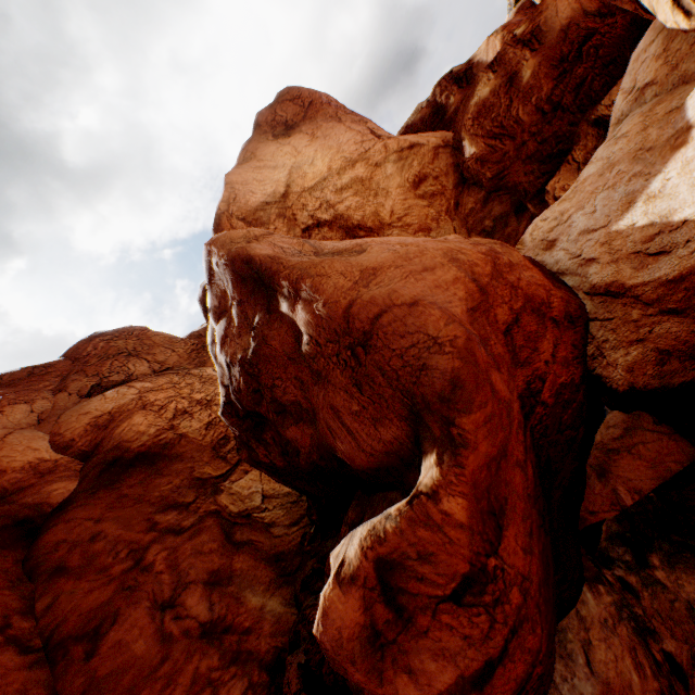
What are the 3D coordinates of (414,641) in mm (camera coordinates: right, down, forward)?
(980, 4312, 5102)

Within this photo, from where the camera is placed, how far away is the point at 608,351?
9188mm

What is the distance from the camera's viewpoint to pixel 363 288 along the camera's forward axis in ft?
19.1

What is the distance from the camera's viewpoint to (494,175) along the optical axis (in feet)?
63.9

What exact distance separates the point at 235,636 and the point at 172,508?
4503mm

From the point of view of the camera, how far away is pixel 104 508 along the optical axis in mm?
11945

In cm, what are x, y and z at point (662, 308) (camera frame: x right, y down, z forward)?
(740, -90, 815)

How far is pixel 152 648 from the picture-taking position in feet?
31.9

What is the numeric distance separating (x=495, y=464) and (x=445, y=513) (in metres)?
1.27

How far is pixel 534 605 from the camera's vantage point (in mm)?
5637

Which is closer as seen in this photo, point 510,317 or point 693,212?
point 510,317

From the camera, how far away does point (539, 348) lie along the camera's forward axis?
733cm

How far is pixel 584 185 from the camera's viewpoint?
9742 millimetres

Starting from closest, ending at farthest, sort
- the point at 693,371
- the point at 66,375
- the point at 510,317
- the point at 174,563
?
the point at 510,317
the point at 693,371
the point at 174,563
the point at 66,375

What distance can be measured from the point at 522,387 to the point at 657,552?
27.1 ft

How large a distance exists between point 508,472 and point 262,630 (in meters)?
9.65

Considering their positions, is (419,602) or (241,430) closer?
(419,602)

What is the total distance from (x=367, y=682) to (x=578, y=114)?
22811 mm

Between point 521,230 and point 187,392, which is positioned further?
point 521,230

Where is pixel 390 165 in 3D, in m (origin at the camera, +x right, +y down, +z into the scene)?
(2.50, -10.60, 20.25)

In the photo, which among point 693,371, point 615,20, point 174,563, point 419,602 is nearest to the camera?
point 419,602

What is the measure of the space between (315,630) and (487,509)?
3053mm

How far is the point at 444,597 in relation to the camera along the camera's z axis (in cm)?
495
